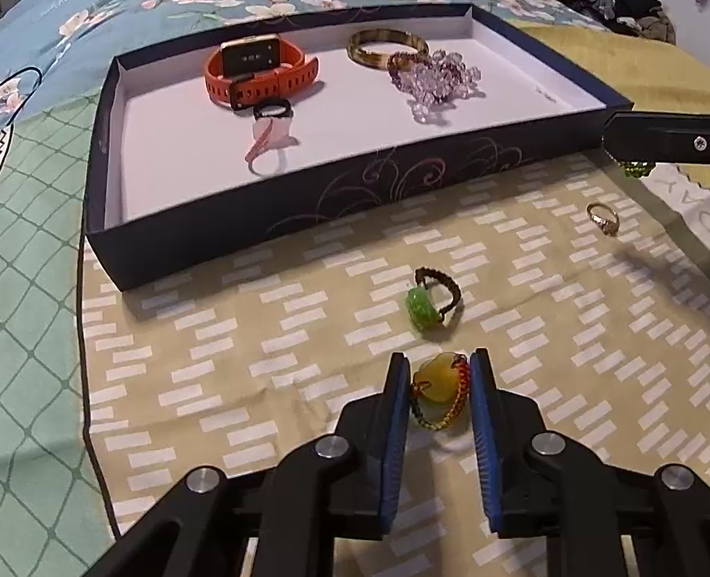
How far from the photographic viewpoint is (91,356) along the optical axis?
0.139 meters

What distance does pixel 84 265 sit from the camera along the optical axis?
16.4 cm

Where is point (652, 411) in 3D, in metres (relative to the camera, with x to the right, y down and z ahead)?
(0.107, 0.049, 0.125)

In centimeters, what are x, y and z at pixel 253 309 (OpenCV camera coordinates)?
(-3.7, 0.8, 15.4)

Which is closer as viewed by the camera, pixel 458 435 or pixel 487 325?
pixel 458 435

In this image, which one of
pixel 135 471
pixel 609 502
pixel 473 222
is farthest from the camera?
pixel 473 222

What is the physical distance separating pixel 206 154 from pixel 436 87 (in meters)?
0.146

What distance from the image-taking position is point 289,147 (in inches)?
8.27

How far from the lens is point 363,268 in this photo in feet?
0.547

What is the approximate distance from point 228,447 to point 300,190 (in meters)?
0.096

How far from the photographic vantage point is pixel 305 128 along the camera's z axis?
0.222m

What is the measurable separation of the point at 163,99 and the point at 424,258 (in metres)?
0.208

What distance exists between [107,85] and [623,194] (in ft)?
1.026

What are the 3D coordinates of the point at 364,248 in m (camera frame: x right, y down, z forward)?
(0.004, -0.016, 0.173)

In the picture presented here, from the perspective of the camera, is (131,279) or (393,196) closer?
(131,279)

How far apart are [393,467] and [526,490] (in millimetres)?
27

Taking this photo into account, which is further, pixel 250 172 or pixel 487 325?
pixel 250 172

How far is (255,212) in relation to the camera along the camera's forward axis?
0.159 metres

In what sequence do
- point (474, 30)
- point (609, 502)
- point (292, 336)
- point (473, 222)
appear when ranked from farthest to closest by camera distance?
1. point (474, 30)
2. point (473, 222)
3. point (292, 336)
4. point (609, 502)

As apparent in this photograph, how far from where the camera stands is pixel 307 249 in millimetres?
172

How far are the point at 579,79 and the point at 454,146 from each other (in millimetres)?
153

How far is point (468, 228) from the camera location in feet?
0.592

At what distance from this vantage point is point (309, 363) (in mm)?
142
